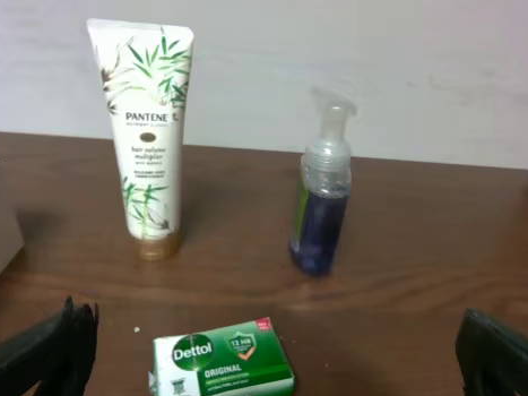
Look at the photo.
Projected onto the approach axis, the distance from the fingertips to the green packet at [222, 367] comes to 4 inches.
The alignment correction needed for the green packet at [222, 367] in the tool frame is 1 inch left and 5 inches down.
